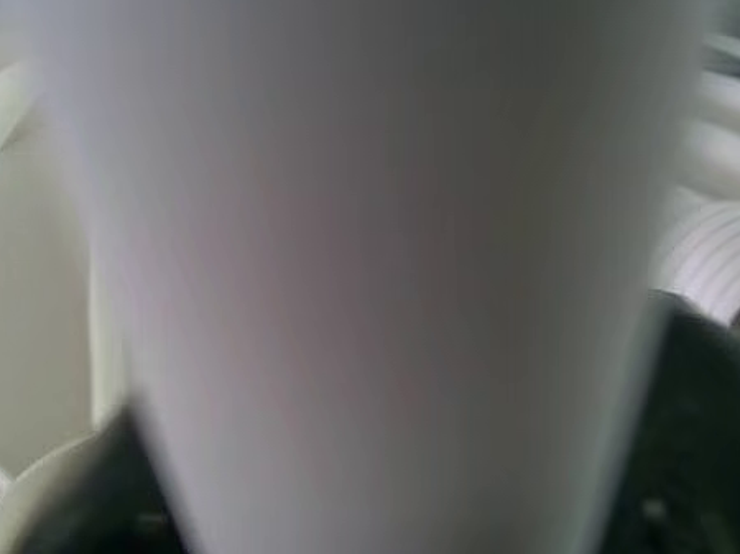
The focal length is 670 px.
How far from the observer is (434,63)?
0.141ft

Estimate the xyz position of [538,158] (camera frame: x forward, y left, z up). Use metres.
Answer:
(0.046, -0.012, 0.008)

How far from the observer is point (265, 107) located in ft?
0.154

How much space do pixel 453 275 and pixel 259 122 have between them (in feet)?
0.059

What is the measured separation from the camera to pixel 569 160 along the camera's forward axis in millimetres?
47

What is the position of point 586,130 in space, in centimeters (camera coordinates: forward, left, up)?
(4.6, -1.5, 1.0)

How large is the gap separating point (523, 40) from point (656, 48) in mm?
14

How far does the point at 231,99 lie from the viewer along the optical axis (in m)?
0.048

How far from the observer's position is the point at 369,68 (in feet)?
0.144

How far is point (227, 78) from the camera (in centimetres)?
4.7

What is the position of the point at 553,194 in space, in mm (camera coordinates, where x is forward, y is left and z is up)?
(47, -13, 6)

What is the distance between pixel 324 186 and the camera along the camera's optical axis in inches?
1.89

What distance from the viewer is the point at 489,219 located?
4.7 cm

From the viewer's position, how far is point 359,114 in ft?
0.148
